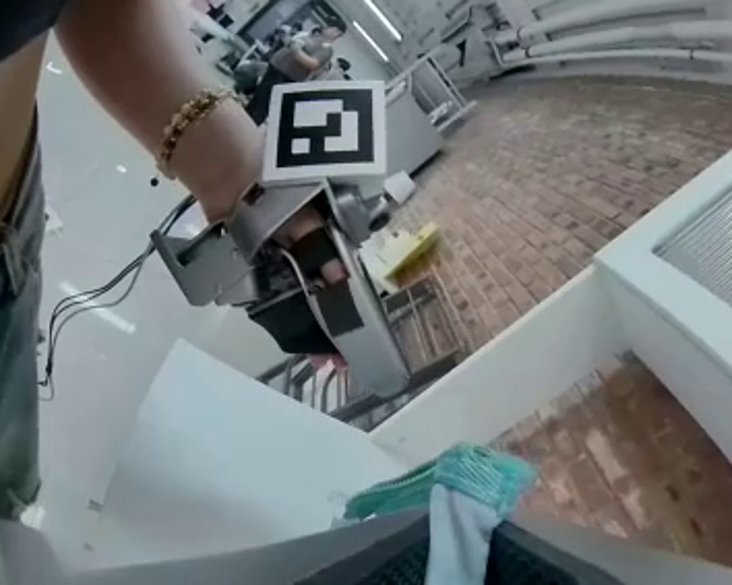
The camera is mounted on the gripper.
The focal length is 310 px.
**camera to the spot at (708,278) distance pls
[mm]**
Roughly 227 millimeters.

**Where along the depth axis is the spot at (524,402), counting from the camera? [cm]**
Looks like 52.9 centimeters.

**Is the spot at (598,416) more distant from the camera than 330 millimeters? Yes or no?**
Yes

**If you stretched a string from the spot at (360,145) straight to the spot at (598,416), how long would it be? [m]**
Approximately 0.652 meters.

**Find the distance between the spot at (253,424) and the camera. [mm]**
Roughly 418 millimeters.

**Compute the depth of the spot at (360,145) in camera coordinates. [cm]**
It's about 16.5 centimeters away.

